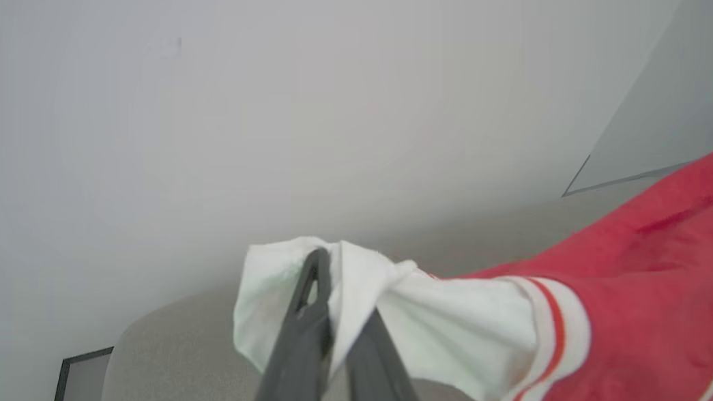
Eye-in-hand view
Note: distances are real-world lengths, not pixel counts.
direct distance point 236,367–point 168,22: 429mm
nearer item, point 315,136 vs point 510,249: Point 315,136
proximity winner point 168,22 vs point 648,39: Point 168,22
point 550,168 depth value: 689mm
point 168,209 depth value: 483mm
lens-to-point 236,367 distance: 440mm
